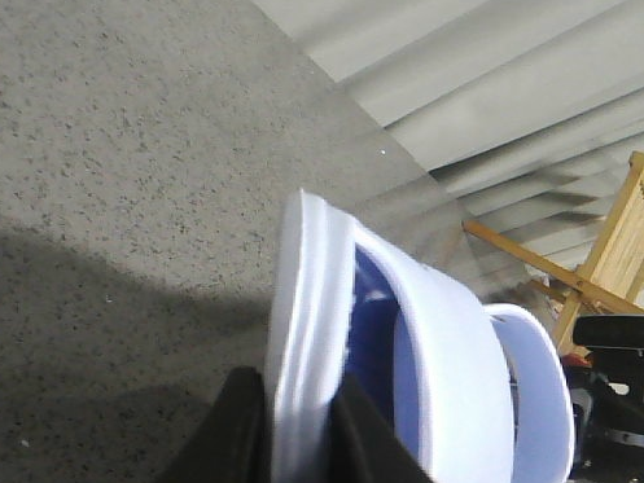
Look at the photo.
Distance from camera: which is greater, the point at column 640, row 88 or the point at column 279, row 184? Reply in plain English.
The point at column 640, row 88, it's more distant.
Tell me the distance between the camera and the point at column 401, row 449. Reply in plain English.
The depth is 8.8 cm.
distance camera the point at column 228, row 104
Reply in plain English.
The point at column 228, row 104 sits about 45.9 cm away.
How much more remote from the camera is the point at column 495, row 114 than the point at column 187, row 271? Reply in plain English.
My estimate is 50.2 cm.
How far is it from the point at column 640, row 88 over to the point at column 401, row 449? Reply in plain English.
Just about 89.5 cm.
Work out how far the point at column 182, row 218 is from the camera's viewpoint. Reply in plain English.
The point at column 182, row 218 sits about 36.1 cm away.
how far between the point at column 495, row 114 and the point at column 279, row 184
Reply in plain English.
About 46.0 cm.
